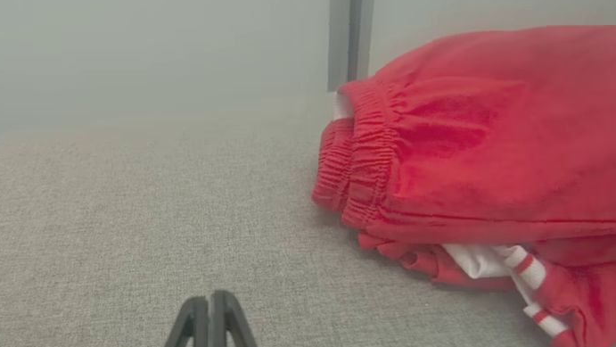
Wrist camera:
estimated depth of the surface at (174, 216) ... 26.6 centimetres
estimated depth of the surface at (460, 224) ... 21.6 centimetres
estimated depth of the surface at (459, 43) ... 28.2 centimetres
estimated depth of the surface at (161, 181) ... 30.4 centimetres
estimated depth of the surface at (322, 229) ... 25.7 centimetres
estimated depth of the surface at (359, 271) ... 23.1 centimetres
